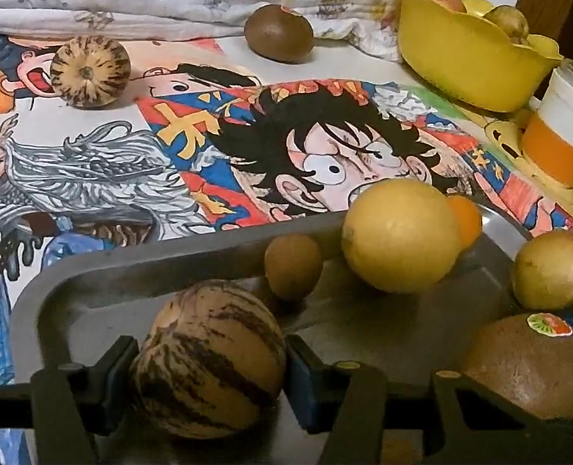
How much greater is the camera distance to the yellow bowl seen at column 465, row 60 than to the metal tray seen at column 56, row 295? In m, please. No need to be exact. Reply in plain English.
Roughly 0.25 metres.
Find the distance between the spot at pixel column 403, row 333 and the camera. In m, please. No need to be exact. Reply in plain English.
Depth: 0.21 metres.
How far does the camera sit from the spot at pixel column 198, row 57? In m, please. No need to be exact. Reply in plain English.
Roughly 0.38 metres.
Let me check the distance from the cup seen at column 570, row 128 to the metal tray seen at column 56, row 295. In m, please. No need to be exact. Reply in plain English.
That's roughly 0.43 metres.
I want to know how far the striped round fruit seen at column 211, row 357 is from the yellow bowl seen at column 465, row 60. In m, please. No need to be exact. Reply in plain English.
It comes to 0.41 metres.
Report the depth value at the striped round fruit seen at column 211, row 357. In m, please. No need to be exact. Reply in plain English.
0.12 metres, roughly.
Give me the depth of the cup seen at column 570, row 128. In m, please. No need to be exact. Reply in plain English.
It's about 0.36 metres away.
